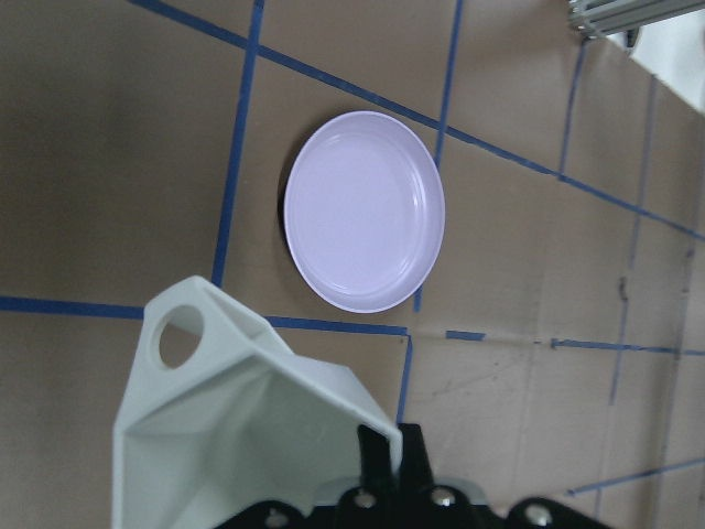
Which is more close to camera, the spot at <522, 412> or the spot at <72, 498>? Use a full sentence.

Checking the spot at <522, 412> against the spot at <72, 498>, the one with less depth is the spot at <72, 498>.

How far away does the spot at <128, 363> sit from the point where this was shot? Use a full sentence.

The camera depth at the spot at <128, 363> is 0.41 meters.

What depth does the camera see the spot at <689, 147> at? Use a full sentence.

The spot at <689, 147> sits 0.98 meters from the camera.

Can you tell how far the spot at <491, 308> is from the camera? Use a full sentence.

From the viewpoint of this photo, the spot at <491, 308> is 0.67 meters away.

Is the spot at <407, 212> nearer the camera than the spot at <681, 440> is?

yes

